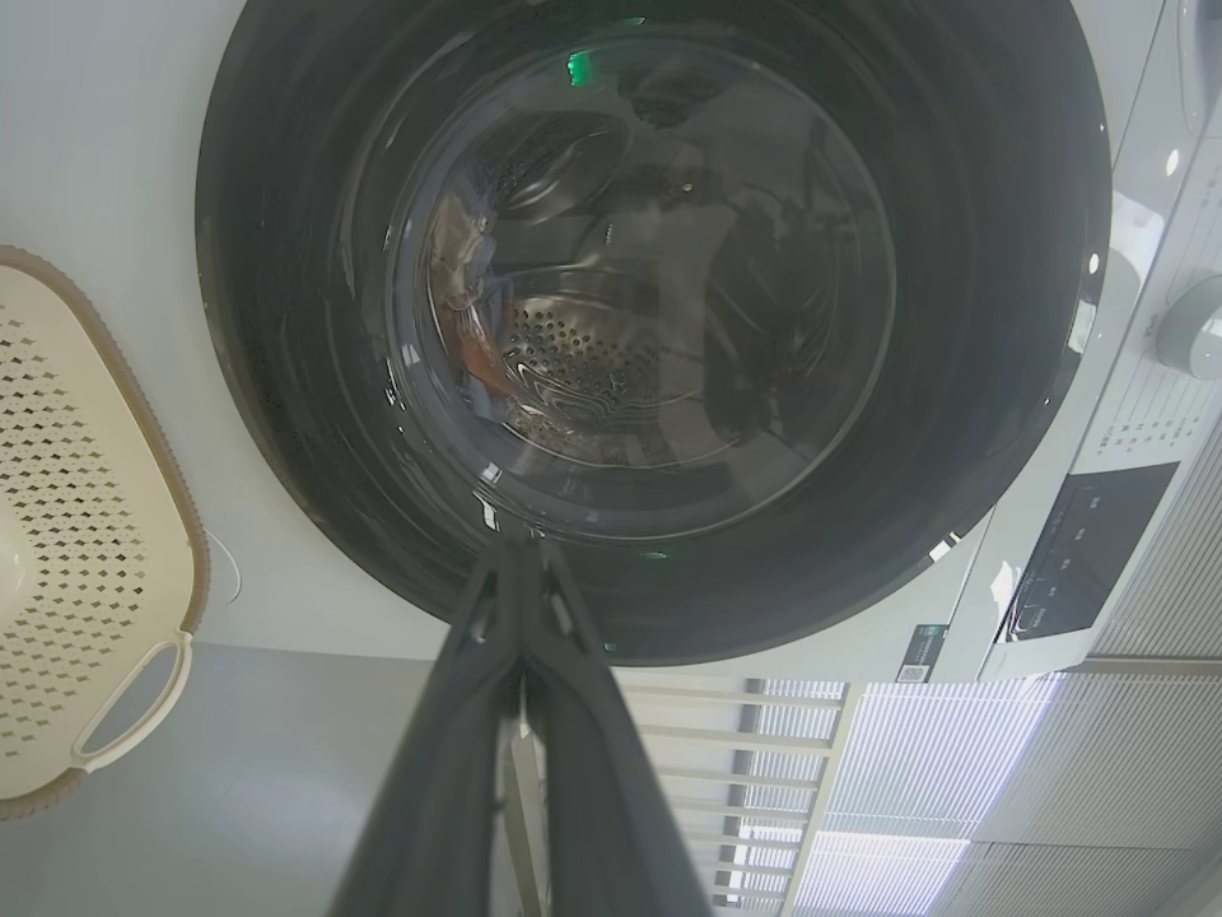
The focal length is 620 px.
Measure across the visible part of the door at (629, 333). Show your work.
Real span ≈ 46.5 cm
Edges: (211, 333), (1071, 333)
Apparent span = 1071 - 211 = 860 px
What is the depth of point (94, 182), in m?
0.365
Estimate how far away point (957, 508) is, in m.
0.350
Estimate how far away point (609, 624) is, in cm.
43.0
